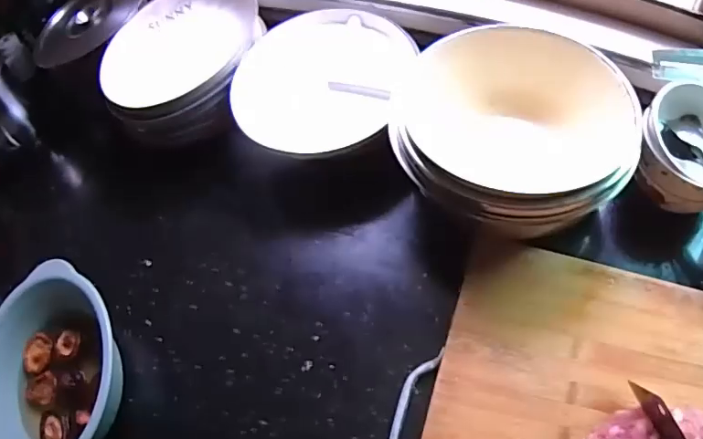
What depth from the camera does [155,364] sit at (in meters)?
0.534

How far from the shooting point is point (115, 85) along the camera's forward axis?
59.1 centimetres

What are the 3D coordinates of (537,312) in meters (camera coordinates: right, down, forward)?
(0.162, 0.082, 0.468)

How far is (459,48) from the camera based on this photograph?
55.0cm

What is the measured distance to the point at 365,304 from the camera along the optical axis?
0.518m

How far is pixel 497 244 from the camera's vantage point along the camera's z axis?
1.632 ft

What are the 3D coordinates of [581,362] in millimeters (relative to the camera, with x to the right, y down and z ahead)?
(195, 123, 438)

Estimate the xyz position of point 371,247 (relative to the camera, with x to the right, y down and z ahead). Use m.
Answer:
(0.020, 0.028, 0.554)

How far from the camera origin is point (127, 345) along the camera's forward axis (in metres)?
0.554

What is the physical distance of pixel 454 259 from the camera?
53.0cm

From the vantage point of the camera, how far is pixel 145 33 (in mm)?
654

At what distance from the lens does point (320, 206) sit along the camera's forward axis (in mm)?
597
